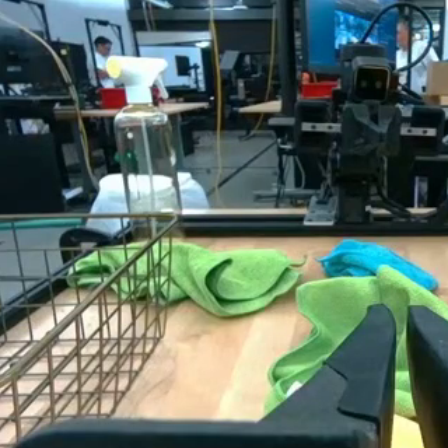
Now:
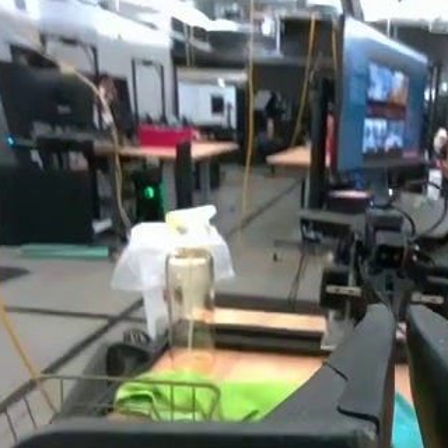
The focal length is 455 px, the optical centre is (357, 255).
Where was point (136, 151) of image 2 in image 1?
[99, 112]
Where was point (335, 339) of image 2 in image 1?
[318, 217]
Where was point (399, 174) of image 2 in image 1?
hidden
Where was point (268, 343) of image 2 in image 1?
[244, 226]
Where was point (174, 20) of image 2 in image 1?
out of view
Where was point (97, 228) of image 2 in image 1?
[67, 196]
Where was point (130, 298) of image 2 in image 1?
hidden
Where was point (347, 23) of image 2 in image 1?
out of view
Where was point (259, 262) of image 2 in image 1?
hidden
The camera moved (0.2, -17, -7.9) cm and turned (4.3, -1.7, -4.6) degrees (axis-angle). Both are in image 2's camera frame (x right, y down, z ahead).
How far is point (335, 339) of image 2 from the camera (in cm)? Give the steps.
Same point in image 1: (318, 217)
Lens distortion: small
Corrected for the turn = (318, 217) rotated by (-4.3, 1.7, 4.6) degrees = (333, 249)
Parallax in y = 249 - 339 = -90 px
Pixels from centre = 249 - 255 = -6 px
Depth = (focal length * move down - pixels from centre * move ahead) / parallax = (455 * (-17) - (-6) * (-7.9)) / (-90) = (-7735 - 47.4) / (-90) = -7782.4 / (-90) = 86.5 cm
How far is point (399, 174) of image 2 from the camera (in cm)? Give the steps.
Same point in image 1: hidden, so can't triangulate
Estimated depth: about 166.0 cm
